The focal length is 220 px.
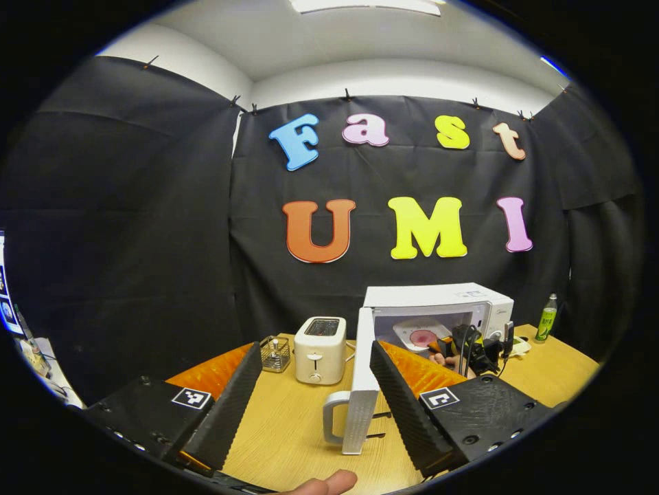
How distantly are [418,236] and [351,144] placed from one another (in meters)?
0.551

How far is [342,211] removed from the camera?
0.886 metres

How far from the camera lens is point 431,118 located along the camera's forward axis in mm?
827

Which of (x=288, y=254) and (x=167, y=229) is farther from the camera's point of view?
(x=288, y=254)

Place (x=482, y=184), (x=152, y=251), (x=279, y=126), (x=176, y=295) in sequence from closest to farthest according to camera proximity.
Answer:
(x=152, y=251) < (x=176, y=295) < (x=482, y=184) < (x=279, y=126)

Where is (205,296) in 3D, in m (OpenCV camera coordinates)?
(-0.501, 0.225, 0.768)

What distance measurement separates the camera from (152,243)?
1.920ft

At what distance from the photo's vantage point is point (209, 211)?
31.55 inches

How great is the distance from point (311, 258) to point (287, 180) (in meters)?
0.411

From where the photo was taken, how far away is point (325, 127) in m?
0.921

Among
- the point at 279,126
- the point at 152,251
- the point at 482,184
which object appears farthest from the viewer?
the point at 279,126

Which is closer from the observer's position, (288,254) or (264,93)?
(288,254)

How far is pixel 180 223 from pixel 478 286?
107.5cm

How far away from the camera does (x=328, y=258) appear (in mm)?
877

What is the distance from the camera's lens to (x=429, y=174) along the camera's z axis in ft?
2.747

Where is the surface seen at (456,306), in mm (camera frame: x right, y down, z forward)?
(297, 154, 431)

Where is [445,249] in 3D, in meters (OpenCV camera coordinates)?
(0.476, 0.006, 0.808)

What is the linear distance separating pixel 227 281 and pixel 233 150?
0.717 m

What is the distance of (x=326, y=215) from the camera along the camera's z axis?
0.893m

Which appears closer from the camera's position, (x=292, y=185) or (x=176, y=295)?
(x=176, y=295)

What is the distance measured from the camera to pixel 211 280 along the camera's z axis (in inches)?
31.43

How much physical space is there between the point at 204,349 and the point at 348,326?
62.4 cm

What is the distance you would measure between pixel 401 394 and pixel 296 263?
0.826 metres
